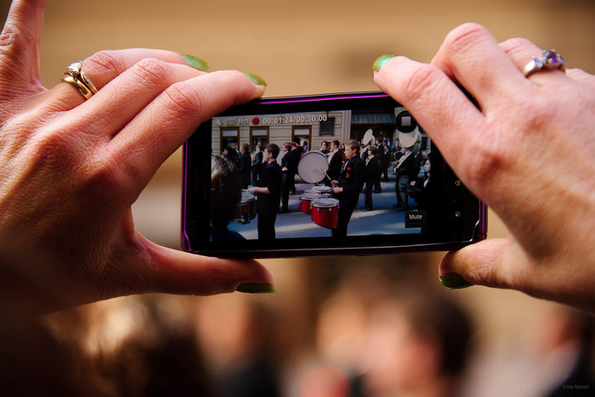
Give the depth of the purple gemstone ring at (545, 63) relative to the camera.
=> 15.0cm.
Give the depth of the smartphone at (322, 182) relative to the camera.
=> 19.4cm.
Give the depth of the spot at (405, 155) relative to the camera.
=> 18.9cm.
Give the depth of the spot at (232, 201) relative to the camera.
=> 19.6cm.
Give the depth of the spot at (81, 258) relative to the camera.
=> 16.6cm.
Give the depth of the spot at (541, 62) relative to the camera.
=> 15.0cm.
